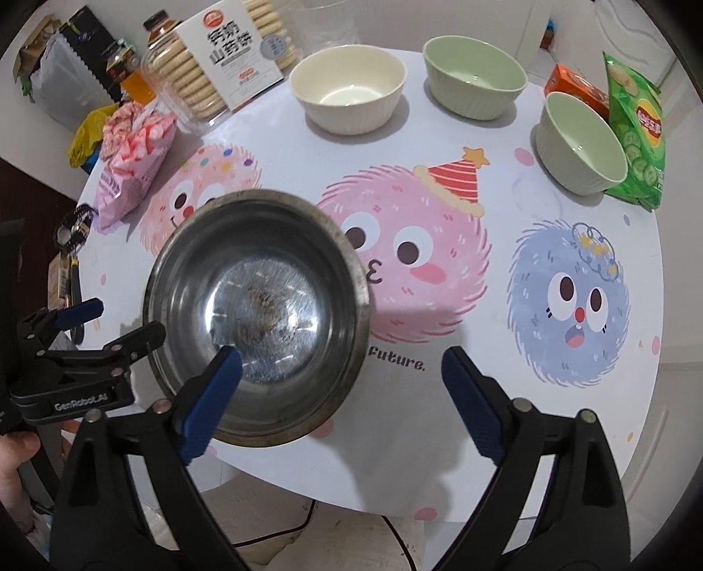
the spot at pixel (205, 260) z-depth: 0.217 m
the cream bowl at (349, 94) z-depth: 0.268 m
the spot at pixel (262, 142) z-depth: 0.269 m
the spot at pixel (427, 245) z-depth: 0.217 m
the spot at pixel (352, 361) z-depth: 0.154 m
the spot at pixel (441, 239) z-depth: 0.217 m
